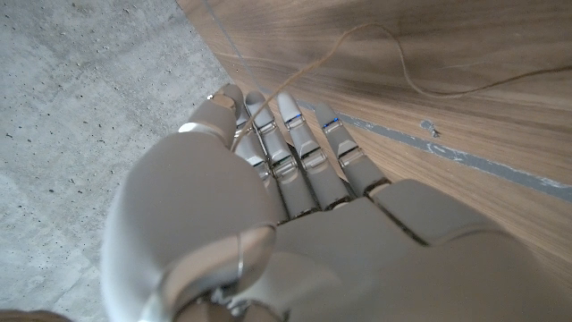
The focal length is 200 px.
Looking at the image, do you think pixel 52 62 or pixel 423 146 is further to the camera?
pixel 52 62

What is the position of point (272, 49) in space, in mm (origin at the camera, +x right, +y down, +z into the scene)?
(-16, -182, 337)

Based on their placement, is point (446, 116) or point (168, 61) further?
point (168, 61)

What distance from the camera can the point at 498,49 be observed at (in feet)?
0.406

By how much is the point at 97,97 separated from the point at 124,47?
0.463 feet

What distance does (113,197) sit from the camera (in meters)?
0.648

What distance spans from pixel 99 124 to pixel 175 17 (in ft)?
1.149

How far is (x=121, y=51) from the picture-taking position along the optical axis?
20.77 inches

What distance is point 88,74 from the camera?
0.510 metres

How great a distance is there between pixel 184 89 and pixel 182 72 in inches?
1.92

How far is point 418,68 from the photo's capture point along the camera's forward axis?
0.558 feet

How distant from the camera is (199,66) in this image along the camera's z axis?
2.098 feet

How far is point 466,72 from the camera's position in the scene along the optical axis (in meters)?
0.145

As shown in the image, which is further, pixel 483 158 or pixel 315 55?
pixel 315 55

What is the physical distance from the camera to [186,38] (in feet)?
1.945

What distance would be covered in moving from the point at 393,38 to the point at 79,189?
2.717 feet

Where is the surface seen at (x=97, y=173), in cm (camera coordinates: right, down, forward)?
(-55.5, 2.1, 60.1)

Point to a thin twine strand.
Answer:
(374, 24)
